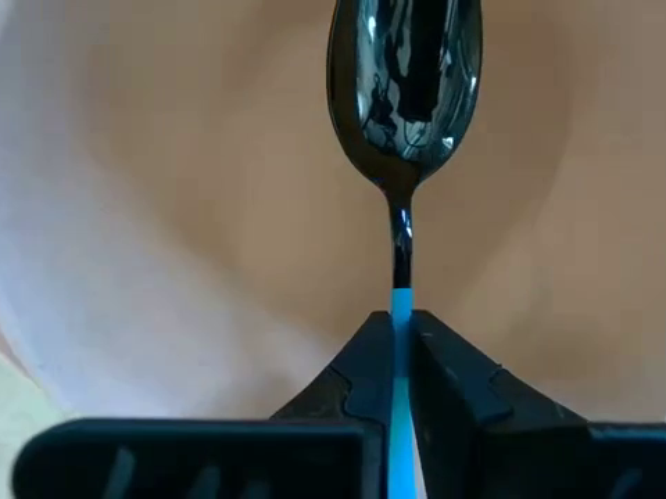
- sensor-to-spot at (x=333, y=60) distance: 9.8 centimeters
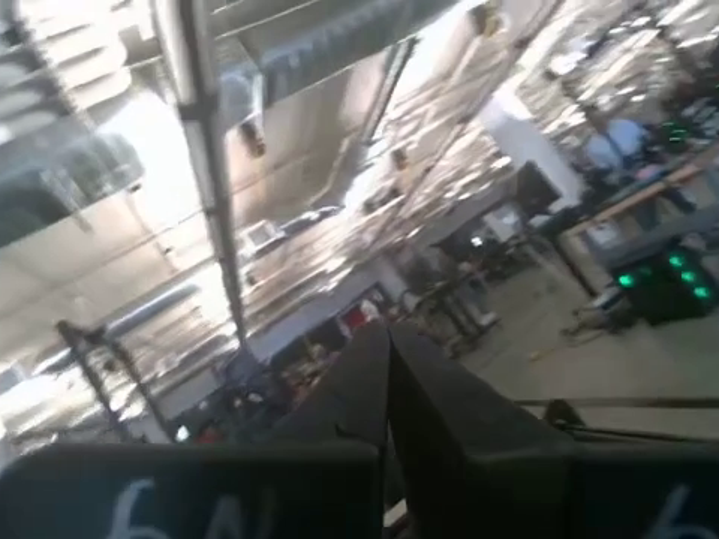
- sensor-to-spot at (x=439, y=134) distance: 503.9 centimeters
